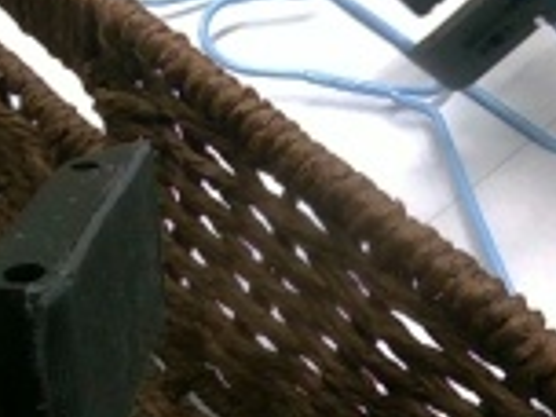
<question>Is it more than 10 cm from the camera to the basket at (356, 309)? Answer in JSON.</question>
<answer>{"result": true}</answer>
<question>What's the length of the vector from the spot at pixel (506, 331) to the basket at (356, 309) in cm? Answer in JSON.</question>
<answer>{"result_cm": 3.7}</answer>
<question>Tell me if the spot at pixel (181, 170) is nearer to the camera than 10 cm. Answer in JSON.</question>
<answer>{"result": false}</answer>
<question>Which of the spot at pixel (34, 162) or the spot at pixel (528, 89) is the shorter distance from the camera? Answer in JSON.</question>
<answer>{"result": "spot at pixel (34, 162)"}</answer>
